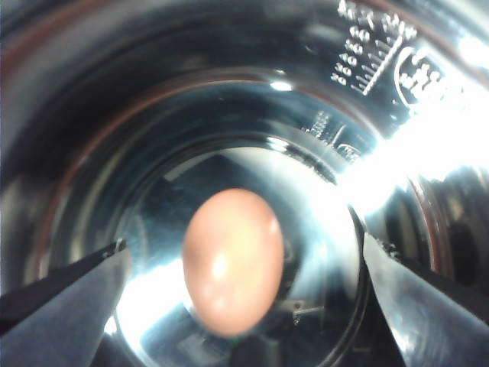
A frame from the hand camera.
**Question:** Lateral offset, tool tip to the egg? Reply in plain English.
**Answer:** Something like 7 millimetres to the left.

**Question:** How far does the egg lie from the point of view of this shot? Reply in plain English.
**Answer:** 125 millimetres from the camera.

